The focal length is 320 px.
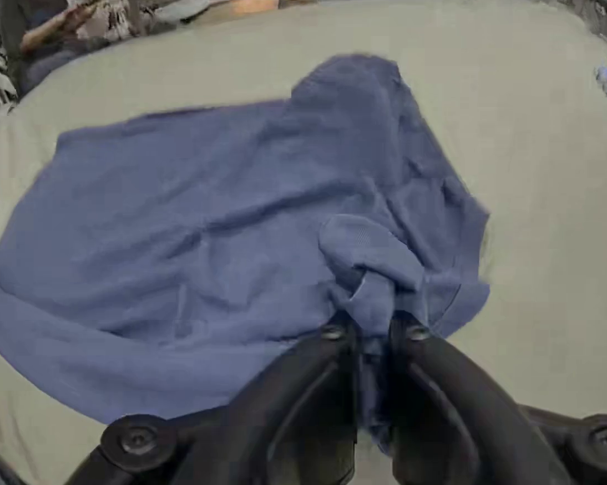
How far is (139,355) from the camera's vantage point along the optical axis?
0.203m

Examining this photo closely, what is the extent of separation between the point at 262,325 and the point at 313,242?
0.077 metres

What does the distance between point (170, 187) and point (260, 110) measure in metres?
0.145

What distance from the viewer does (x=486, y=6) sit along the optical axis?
564 mm

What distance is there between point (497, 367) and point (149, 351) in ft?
0.800

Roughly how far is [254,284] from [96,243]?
206mm

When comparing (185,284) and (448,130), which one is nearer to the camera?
(185,284)

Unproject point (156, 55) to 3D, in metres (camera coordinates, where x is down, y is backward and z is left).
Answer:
(-0.464, -0.692, 0.419)

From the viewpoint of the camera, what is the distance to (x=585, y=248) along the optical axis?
7.68 inches

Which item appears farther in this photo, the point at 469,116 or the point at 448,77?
the point at 448,77

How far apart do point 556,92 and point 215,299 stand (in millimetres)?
500

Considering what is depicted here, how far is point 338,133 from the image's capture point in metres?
0.301

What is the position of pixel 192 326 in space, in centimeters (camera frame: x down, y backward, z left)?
(6.7, -23.6, 8.6)

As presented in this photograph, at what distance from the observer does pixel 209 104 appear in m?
0.440

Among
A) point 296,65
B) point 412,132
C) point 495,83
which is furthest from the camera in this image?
point 296,65

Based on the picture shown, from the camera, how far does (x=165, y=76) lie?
1.852 ft

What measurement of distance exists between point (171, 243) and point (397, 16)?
666mm

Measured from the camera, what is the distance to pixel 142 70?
0.632 meters

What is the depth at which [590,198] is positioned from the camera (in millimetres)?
216

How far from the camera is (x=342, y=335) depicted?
0.314ft

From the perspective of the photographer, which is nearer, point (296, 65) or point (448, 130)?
point (448, 130)

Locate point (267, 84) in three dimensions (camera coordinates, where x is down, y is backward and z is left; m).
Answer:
(-0.237, -0.442, 0.063)

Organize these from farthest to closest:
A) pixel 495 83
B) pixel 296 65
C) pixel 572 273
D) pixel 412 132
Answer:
pixel 296 65 > pixel 495 83 > pixel 412 132 > pixel 572 273
